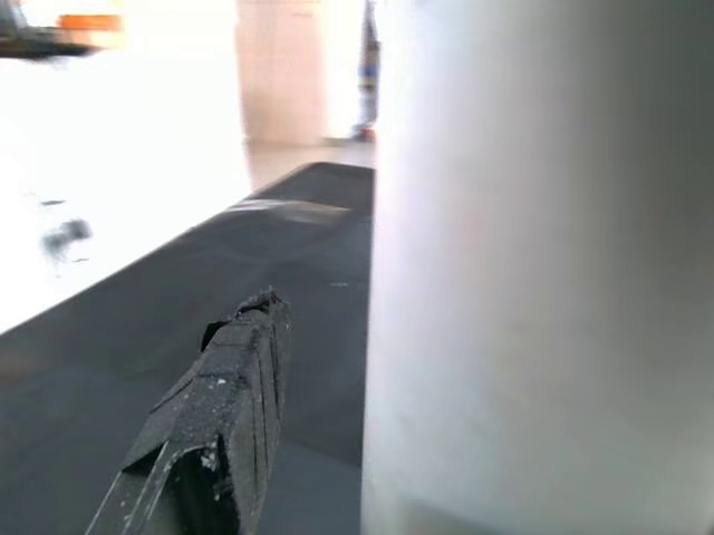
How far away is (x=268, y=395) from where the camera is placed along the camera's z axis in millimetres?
80

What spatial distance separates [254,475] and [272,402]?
0.014 meters

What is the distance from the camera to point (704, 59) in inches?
2.46

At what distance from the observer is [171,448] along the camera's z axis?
6.0 centimetres

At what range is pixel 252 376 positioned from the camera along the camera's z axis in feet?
0.241

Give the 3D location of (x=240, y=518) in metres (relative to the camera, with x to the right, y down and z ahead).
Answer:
(-0.017, 0.038, 0.065)

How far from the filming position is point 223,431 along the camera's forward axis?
0.203 feet

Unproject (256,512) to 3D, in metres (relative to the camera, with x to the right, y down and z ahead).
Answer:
(-0.016, 0.040, 0.071)

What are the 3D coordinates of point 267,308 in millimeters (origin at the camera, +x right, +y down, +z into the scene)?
(-19, 10, 95)

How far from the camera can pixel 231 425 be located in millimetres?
64

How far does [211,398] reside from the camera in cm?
6.7

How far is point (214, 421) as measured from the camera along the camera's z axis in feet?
0.208

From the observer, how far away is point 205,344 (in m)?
0.092
